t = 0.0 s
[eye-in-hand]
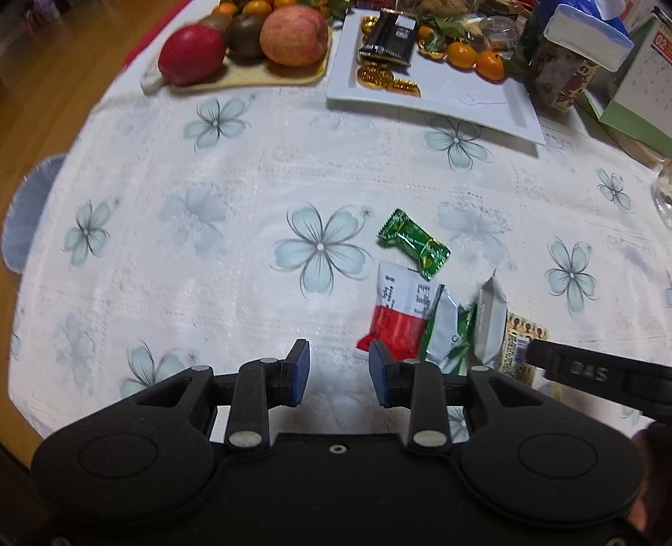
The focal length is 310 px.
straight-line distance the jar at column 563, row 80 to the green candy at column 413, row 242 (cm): 31.2
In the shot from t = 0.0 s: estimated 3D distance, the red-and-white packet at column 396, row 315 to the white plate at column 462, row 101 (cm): 26.3
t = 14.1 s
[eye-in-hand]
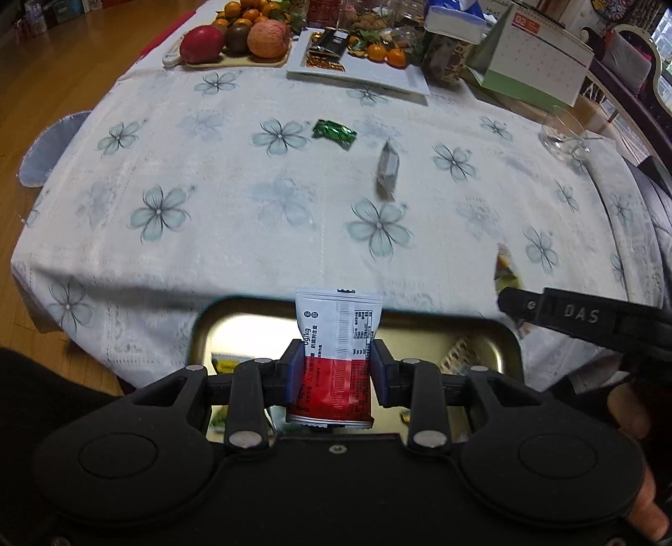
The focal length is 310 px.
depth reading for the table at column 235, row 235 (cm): 31.4
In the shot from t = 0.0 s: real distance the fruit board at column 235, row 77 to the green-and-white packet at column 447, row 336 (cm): 35.3
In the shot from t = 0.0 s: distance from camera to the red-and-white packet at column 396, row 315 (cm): 22.8
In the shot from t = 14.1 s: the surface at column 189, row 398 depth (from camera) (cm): 7.4
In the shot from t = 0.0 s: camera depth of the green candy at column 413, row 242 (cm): 24.0
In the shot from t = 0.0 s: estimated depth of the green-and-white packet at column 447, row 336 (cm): 19.8
